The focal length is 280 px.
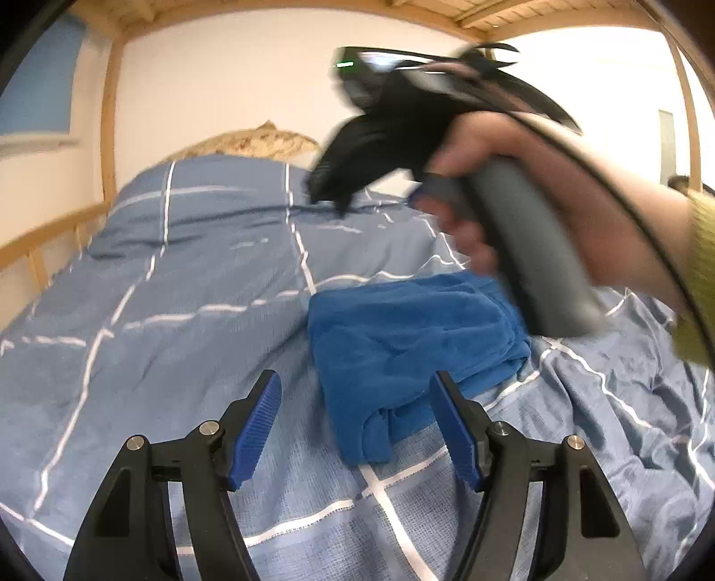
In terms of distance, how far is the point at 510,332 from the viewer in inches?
10.00

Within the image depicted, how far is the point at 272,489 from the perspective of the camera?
0.152 metres

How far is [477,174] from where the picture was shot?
0.094 meters

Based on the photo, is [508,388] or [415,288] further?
[415,288]

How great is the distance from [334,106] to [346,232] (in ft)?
2.443

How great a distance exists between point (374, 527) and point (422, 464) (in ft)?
0.202

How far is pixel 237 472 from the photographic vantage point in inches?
2.49

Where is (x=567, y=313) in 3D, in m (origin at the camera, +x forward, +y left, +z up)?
(0.073, -0.072, -0.003)

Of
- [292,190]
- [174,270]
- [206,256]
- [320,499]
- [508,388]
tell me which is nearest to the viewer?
[320,499]

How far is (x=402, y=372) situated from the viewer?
0.225 meters

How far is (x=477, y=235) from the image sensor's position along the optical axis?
0.110m

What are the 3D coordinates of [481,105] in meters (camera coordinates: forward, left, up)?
(0.080, -0.051, 0.080)

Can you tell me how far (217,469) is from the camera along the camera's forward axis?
0.199 feet

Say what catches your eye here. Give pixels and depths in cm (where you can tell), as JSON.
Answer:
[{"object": "blue fleece pants", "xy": [402, 344], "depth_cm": 24.6}, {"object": "wooden-framed bunk bed", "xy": [107, 112]}]

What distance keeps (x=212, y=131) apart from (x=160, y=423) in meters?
1.118

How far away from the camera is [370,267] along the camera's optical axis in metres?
0.440

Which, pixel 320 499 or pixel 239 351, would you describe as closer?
pixel 320 499

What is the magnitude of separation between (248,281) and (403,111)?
35.4 cm
